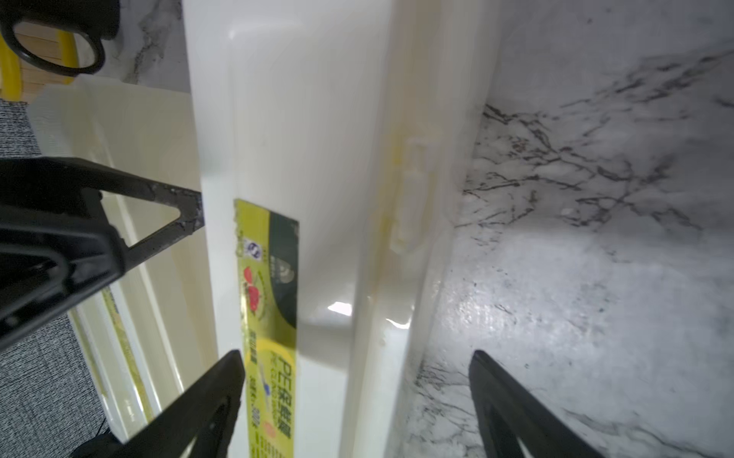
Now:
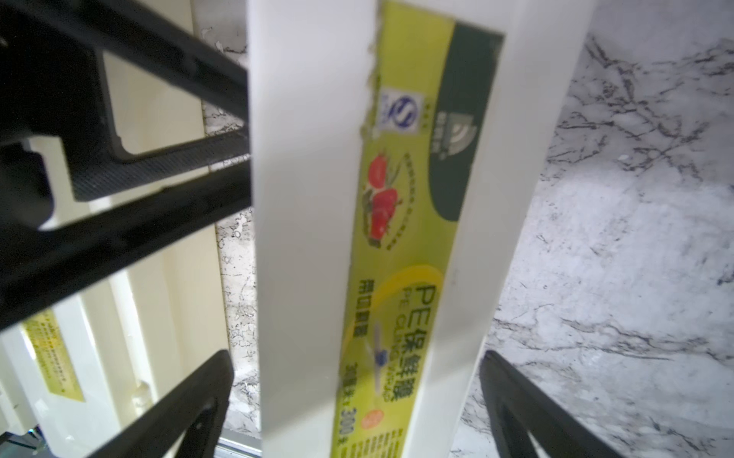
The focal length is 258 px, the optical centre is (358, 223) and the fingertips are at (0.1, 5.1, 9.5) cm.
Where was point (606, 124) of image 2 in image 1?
[530, 179]
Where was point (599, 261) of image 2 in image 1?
[586, 337]
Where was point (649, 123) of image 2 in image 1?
[585, 170]
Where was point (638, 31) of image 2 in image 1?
[527, 81]
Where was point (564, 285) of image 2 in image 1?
[551, 365]
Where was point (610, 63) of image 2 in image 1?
[509, 118]
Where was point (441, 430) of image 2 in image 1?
out of view
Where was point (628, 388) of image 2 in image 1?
out of view
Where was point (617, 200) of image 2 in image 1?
[581, 261]
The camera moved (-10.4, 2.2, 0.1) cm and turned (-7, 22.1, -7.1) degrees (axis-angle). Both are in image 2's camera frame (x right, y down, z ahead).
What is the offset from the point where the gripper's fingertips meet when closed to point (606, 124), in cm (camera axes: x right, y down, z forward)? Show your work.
Same point in image 1: (530, 179)
Lens distortion: small
Corrected for the turn = (530, 179) rotated by (7, -22.1, 7.1) degrees = (418, 168)
Shift in x = 418 - 606 = -188 px
Pixels from centre = 418 - 358 = 60 px
Depth = (focal length * move right - pixels from centre * move ahead) / shift = (258 * (-10.4) - 60 * 0.1) / (-188) = (-2683.2 - 6) / (-188) = -2689.2 / (-188) = 14.3 cm
Right of the camera ≈ 13.9 cm
Down from the camera ≈ -5.1 cm
From the fingertips = (right, down, depth) - fingertips = (13.9, -5.1, 14.3) - (0.1, 5.1, 9.5) = (13.8, -10.2, 4.8) cm
Between the fingers? no
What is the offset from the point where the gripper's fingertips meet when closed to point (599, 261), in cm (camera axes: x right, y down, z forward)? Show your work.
Same point in image 1: (586, 337)
Lens distortion: small
Corrected for the turn = (586, 337) rotated by (7, -22.1, 7.1) degrees = (434, 298)
Shift in x = 434 - 599 = -165 px
Pixels from centre = 434 - 358 = 76 px
Depth = (focal length * move right - pixels from centre * move ahead) / shift = (258 * (-10.4) - 76 * 0.1) / (-165) = (-2683.2 - 7.6) / (-165) = -2690.8 / (-165) = 16.3 cm
Right of the camera = (x - centre x) * depth / focal length = (599 - 358) * 16.3 / 258 = 15.2 cm
Down from the camera = (y - centre y) * depth / focal length = (261 - 223) * 16.3 / 258 = 2.4 cm
From the fingertips = (right, down, depth) - fingertips = (15.2, 2.4, 16.3) - (0.1, 5.1, 9.5) = (15.1, -2.7, 6.8) cm
Between the fingers? no
